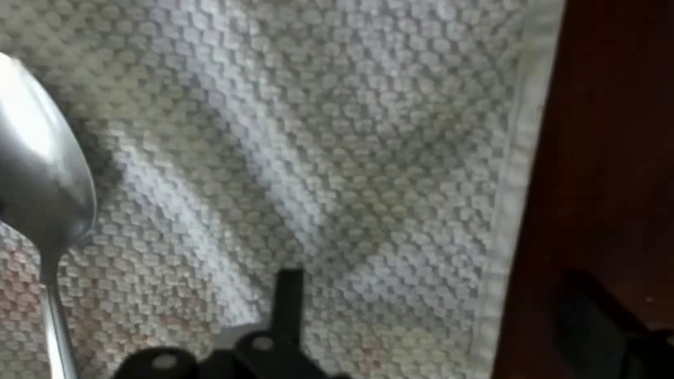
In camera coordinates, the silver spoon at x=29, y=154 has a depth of 15.0 centimetres.
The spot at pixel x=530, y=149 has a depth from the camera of 15.3 centimetres.
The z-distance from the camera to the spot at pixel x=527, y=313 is 17.0 centimetres.
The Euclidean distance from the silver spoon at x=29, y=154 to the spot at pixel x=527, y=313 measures 14.1 centimetres.
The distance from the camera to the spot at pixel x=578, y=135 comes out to 15.3 centimetres.
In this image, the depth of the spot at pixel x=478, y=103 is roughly 15.0 centimetres.
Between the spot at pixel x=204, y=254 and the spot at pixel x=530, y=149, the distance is 9.1 centimetres.
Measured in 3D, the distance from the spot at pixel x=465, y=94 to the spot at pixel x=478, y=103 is 0.4 centimetres.
